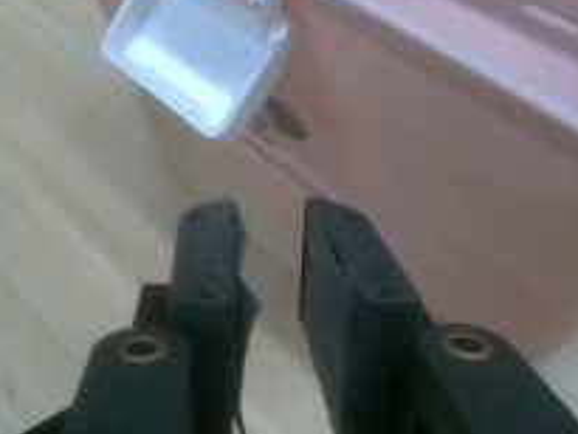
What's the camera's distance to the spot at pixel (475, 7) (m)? 0.277 m
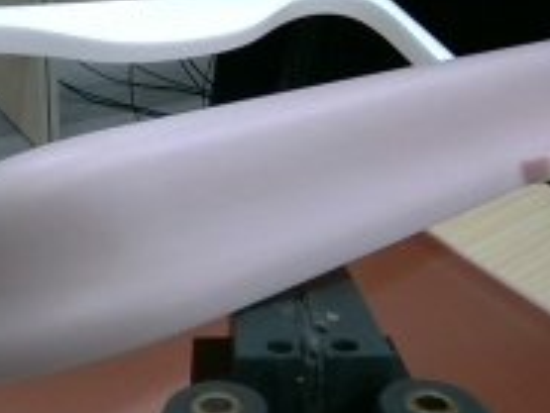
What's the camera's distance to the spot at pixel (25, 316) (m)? 0.075 m
